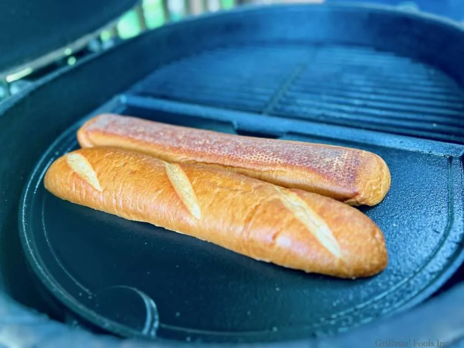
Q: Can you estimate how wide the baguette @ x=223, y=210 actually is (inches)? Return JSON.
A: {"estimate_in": 3.0}
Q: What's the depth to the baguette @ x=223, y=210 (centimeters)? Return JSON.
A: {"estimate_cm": 57.1}
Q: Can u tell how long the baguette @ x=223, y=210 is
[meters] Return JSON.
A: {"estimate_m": 0.360}
